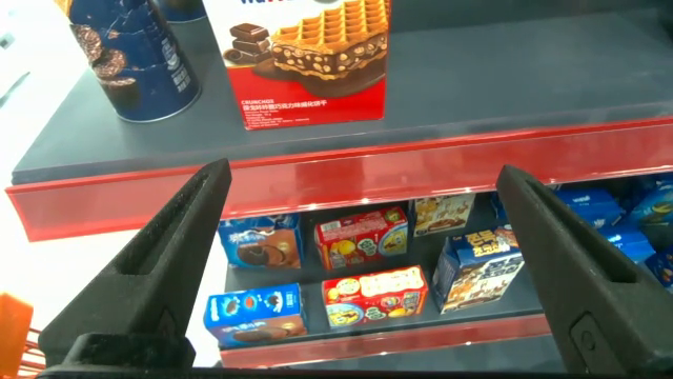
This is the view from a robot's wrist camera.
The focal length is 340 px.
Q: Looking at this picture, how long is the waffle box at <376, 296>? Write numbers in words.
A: fourteen centimetres
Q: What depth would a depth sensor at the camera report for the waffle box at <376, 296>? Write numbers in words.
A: forty-eight centimetres
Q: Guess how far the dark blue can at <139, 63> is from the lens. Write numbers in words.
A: twenty-two centimetres
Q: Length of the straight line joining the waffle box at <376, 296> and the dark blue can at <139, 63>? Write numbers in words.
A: thirty-nine centimetres
